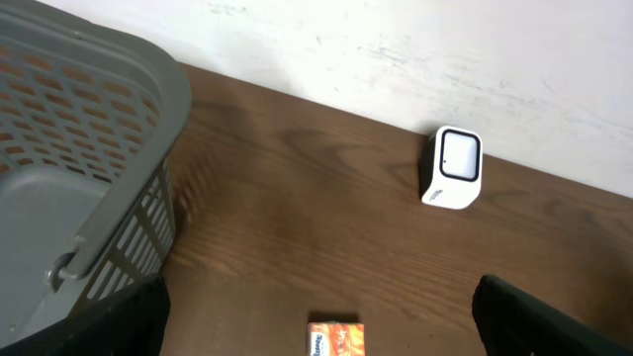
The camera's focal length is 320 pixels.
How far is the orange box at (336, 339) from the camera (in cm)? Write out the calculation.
Actual span ≈ 7.1 cm
Edges: (309, 339), (363, 339)
Apparent span = 363 − 309 = 54 px
Depth = focal length × actual span / apparent span = 320 × 7.1 / 54 = 42.1 cm
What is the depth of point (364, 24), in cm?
47.9
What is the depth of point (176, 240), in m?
0.45
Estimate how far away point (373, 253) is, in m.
0.50
